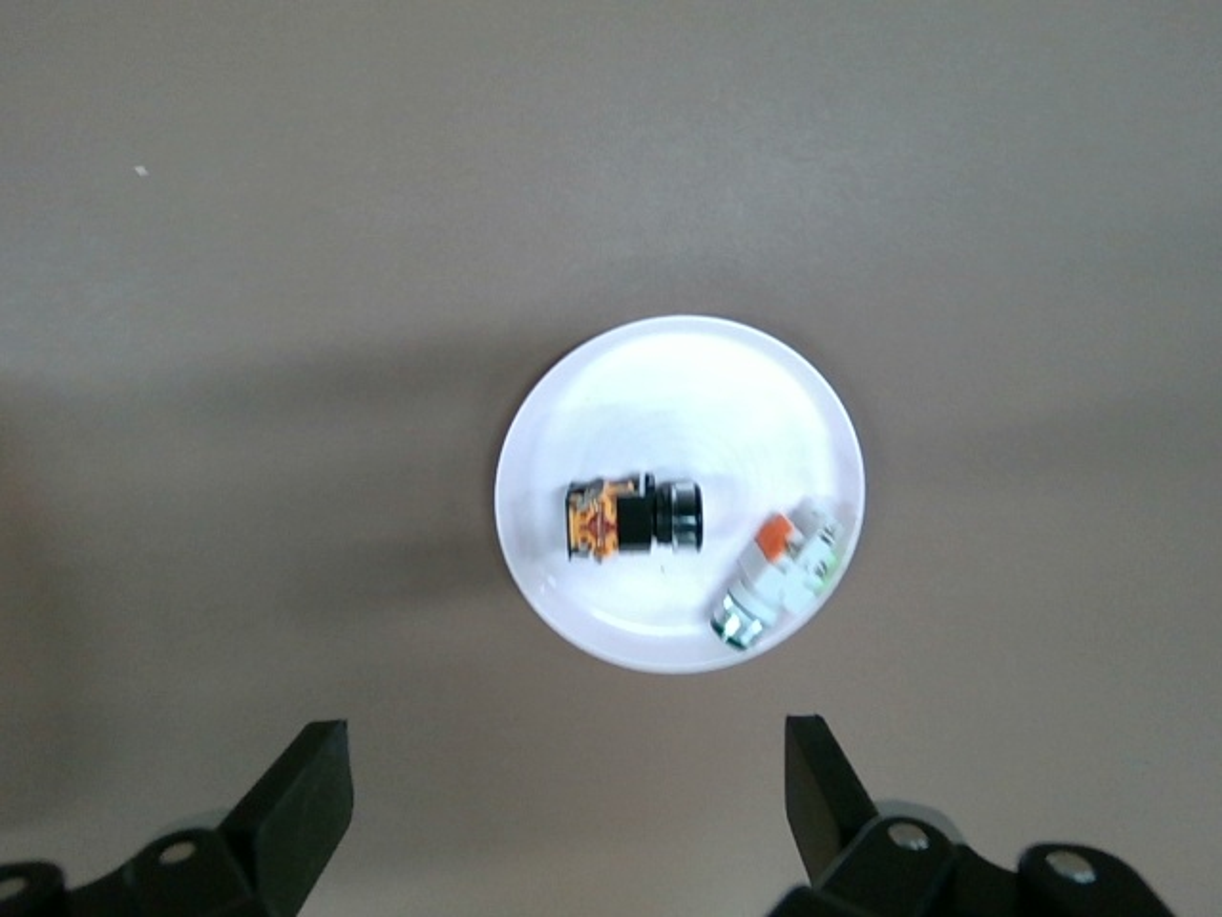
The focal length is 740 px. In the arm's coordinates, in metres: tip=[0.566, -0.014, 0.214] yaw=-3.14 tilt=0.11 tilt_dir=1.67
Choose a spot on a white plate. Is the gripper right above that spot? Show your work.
White plate: pixel (707, 402)
Spot straight below the gripper: (584, 480)
Error right in the picture: about 0.062 m
Error up in the picture: about 0.039 m
Picture right, in the arm's axes = (cos(yaw), sin(yaw)) = (cos(-3.14), sin(-3.14)) = (-1.000, -0.002)
Picture up, in the arm's axes = (-sin(yaw), cos(yaw)) = (0.002, -1.000)
Move = error right * picture right + error up * picture up = 0.062 * (-1.000, -0.002) + 0.039 * (0.002, -1.000) = (-0.062, -0.039) m
New position = tip + move = (0.566, -0.014) + (-0.062, -0.039) = (0.504, -0.053) m
Distance to move = sqrt((-0.062)^2 + (-0.039)^2) = 0.073 m
Lined up (within 0.02 m)? 0.073 >= 0.02, so no
